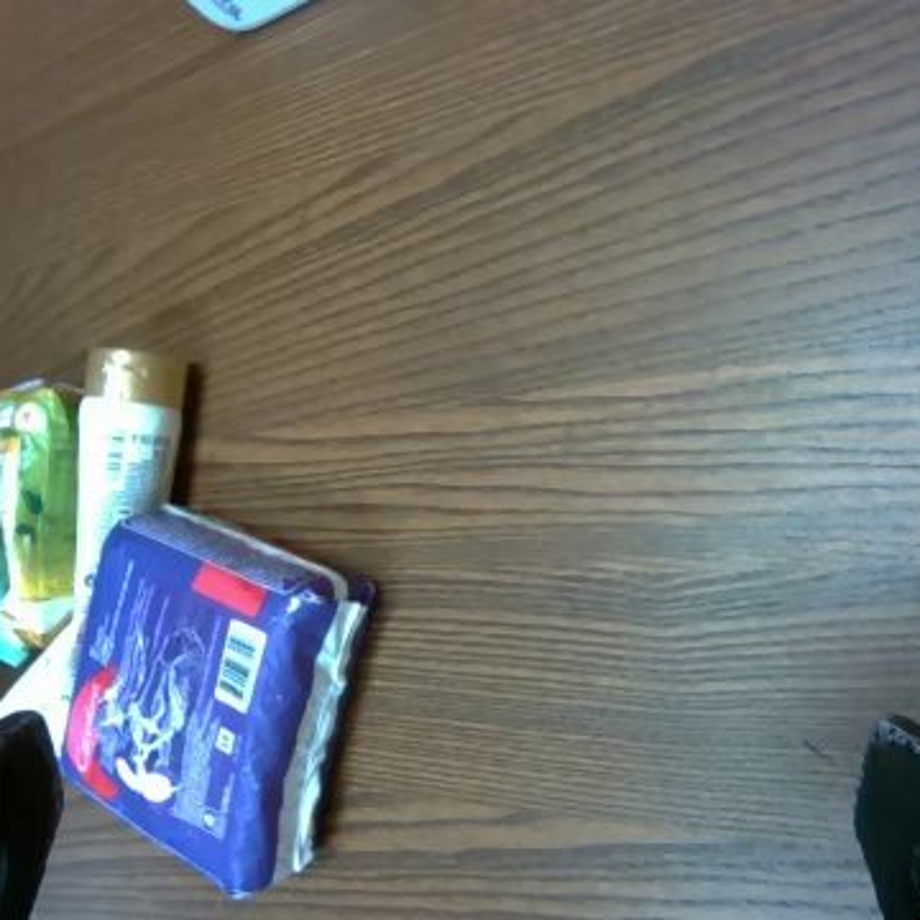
Operator: If this photo were flipped upside down, would the purple pack seen at (223, 624) appear below the green packet seen at (37, 407)?
Robot: no
Operator: Taking horizontal pixel position as a number rising toward the right, does the purple pack seen at (223, 624) score lower than the green packet seen at (37, 407)?
Robot: no
Operator: Facing the camera, which way do I nudge the green packet seen at (37, 407) so it gets nearer the purple pack seen at (223, 624), my right or left?
Robot: left
